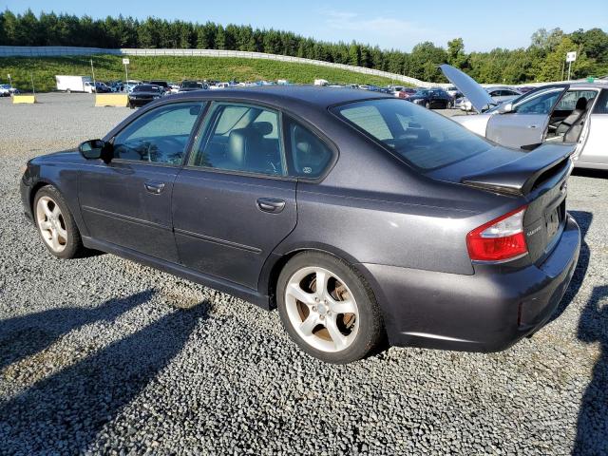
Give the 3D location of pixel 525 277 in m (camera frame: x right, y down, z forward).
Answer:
(1.05, 0.24, 2.24)

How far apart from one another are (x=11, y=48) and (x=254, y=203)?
92.8m

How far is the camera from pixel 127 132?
3740 millimetres

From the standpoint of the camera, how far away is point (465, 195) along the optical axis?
225 cm

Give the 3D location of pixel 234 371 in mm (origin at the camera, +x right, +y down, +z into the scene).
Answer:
(-392, 809, 2656)

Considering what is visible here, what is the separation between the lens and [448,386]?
2.51 metres

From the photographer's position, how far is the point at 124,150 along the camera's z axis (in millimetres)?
3691

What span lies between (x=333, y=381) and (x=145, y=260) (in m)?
1.77

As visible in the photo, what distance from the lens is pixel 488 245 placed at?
217 centimetres

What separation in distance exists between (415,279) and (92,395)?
5.76ft

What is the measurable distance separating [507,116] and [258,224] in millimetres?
6681

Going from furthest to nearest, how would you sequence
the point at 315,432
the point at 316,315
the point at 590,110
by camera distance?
the point at 590,110 > the point at 316,315 > the point at 315,432

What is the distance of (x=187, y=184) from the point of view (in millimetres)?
3111

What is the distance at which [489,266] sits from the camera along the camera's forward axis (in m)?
2.16

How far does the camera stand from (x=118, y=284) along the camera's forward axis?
12.4 ft

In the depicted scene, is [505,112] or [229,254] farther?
[505,112]

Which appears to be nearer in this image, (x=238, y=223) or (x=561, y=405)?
(x=561, y=405)

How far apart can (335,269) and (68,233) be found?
2766 millimetres

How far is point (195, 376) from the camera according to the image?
2619 mm

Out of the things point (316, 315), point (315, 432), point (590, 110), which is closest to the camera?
point (315, 432)

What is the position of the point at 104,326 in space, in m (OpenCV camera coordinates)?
(-1.33, 0.66, 3.15)

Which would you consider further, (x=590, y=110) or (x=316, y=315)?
(x=590, y=110)

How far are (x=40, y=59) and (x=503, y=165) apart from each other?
90949mm
